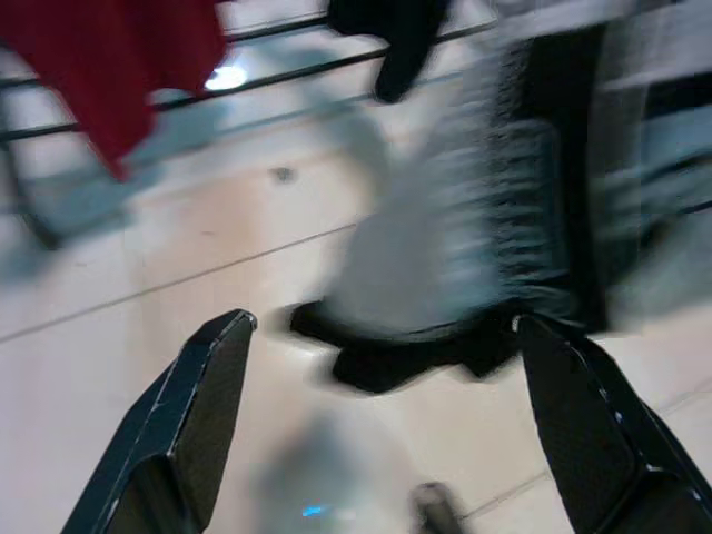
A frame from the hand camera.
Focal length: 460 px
is pixel (522, 313) more distant from the lens than pixel (327, 159)
Yes or no? Answer: No
If I'm looking through this camera, how far away is pixel (160, 447)? A rough figure will do. Answer: 65 mm
Pixel (170, 372) is how far from the camera? A rough figure will do. Answer: 80 mm
Pixel (327, 159) and pixel (170, 372): distance? A rough figure will do. Answer: 834 mm
Not the pixel distance, the real one: how far is pixel (585, 497) from pixel (522, 313)? A rough figure will do. Answer: 42 mm
